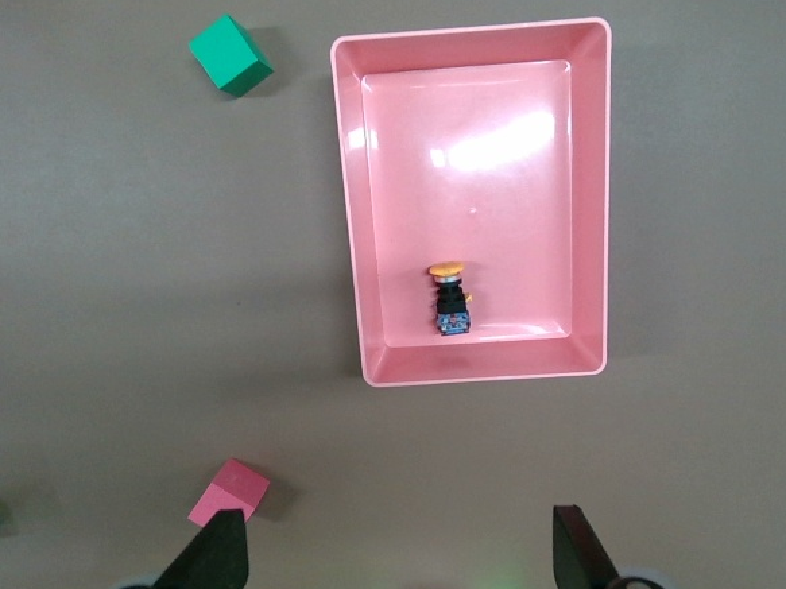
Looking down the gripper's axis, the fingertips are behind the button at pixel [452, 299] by 41.4 cm.
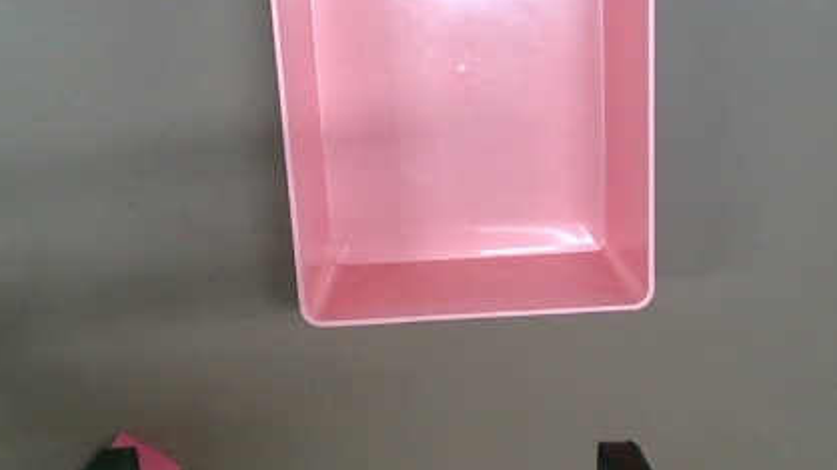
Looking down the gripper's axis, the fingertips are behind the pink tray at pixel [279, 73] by 35.5 cm.
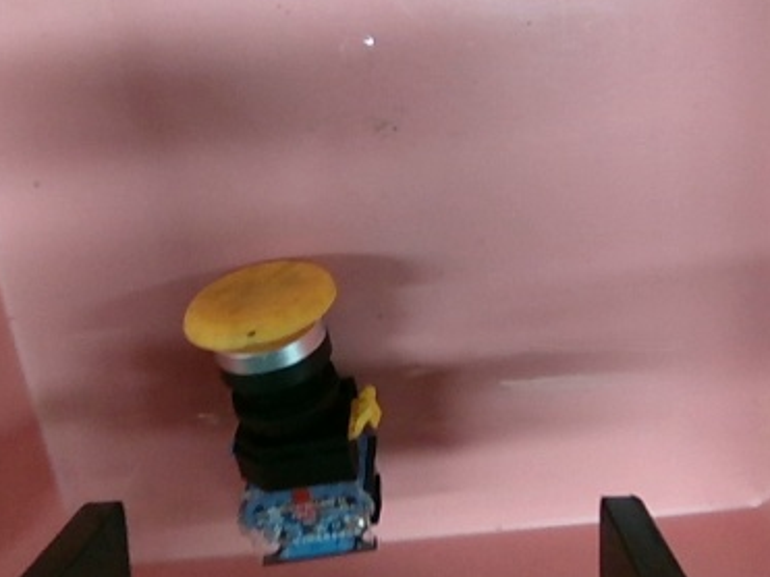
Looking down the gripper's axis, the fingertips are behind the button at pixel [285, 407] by 5.3 cm.
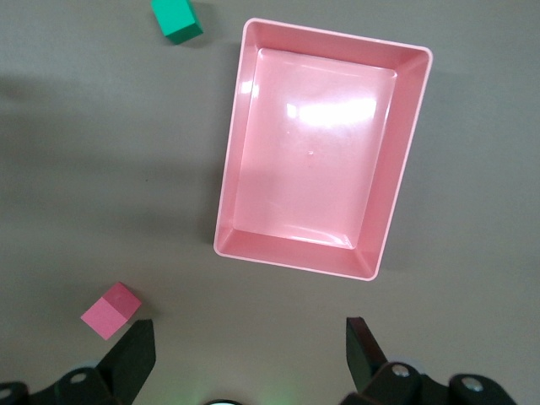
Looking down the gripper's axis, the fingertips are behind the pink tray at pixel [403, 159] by 29.0 cm.
